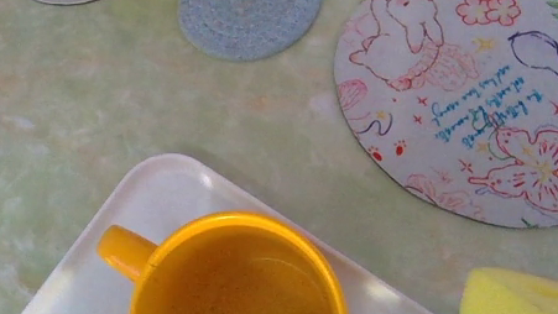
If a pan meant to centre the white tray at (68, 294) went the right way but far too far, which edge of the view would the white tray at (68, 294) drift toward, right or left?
right
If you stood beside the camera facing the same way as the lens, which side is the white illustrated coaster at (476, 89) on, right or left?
right
